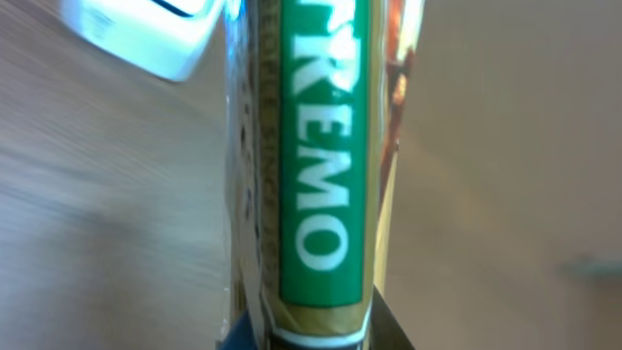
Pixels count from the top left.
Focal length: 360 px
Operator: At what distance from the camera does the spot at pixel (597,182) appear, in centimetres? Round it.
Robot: 48
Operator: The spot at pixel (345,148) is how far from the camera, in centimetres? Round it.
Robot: 5
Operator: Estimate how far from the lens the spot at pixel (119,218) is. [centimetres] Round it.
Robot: 29
